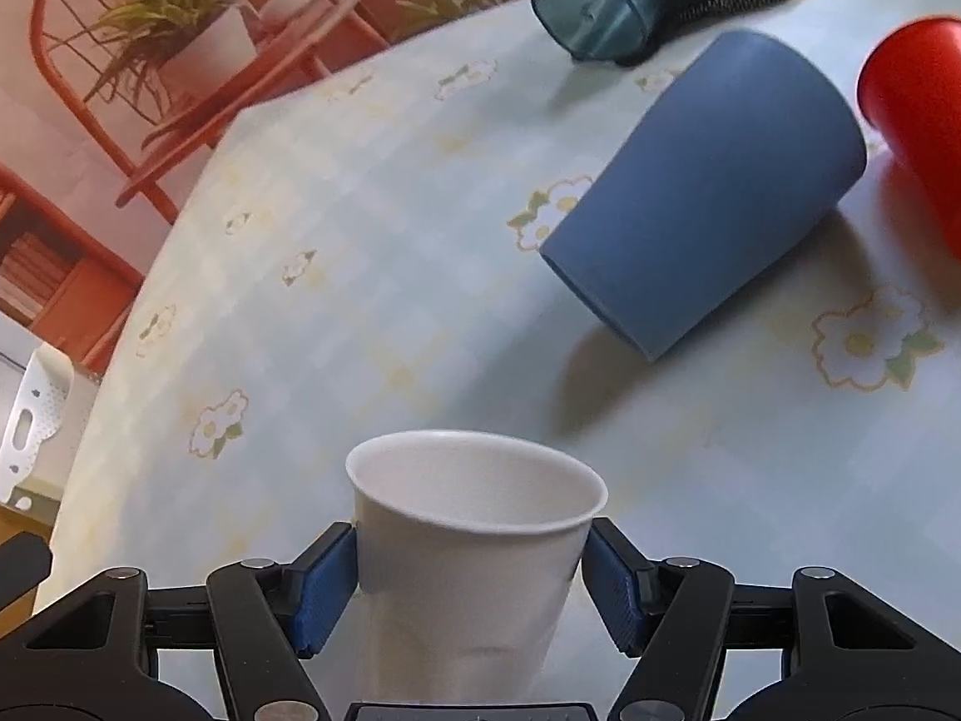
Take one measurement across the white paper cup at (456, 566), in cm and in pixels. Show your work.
Actual span ≈ 4.4 cm
Opposite edges: (358, 566), (577, 566)
Span in the image = 577 - 358 = 219 px
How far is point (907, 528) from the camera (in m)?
0.141
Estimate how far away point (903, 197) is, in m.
0.184
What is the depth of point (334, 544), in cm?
11.4
